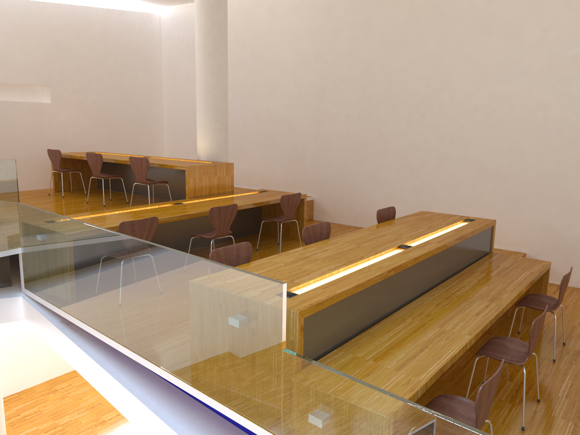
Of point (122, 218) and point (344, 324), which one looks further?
point (122, 218)

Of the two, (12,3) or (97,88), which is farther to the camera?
(97,88)

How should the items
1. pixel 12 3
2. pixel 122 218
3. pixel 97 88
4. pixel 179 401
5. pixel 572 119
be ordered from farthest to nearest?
pixel 97 88
pixel 12 3
pixel 572 119
pixel 122 218
pixel 179 401

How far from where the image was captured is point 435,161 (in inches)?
260

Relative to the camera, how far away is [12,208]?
14.2 feet

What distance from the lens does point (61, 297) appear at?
13.0 ft

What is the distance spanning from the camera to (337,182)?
759 cm

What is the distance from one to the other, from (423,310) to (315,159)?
4.75 meters

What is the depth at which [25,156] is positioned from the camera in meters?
7.91

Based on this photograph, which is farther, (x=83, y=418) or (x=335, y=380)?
(x=83, y=418)

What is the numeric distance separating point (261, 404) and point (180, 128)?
309 inches

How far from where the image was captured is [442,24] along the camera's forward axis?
6.32 m

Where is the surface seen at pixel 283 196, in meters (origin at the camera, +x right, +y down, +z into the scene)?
(-0.07, -0.23, 5.65)

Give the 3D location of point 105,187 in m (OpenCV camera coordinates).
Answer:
(-3.03, -0.49, 8.24)

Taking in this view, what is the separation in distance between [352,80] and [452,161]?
1.87 metres

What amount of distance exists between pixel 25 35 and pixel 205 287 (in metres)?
6.94

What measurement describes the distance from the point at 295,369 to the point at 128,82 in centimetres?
816

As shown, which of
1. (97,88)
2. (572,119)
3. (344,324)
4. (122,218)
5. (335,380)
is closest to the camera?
(335,380)

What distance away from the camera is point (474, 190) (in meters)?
6.35

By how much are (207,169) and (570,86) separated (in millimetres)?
4220

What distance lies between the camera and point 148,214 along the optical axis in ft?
15.8

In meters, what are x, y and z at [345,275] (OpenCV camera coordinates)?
(0.33, 0.34, 2.97)

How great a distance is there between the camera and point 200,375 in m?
2.80
